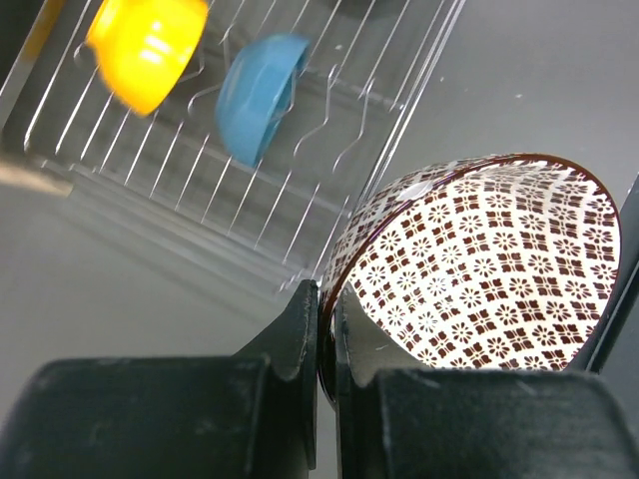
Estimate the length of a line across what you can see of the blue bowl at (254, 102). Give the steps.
Actual span ≈ 10.4 cm
Opposite edges: (233, 157), (278, 34)
Span in pixels = √((278 − 233)² + (157 − 34)²) = 131 px
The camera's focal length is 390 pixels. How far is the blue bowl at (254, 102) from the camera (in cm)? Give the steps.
Distance = focal length × actual span / span in pixels = 390 × 10.4 / 131 = 31.0 cm
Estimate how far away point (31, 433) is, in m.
0.031
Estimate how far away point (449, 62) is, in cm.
37.5
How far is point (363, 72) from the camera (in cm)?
38.5
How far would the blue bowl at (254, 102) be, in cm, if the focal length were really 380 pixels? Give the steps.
Distance = focal length × actual span / span in pixels = 380 × 10.4 / 131 = 30.2 cm
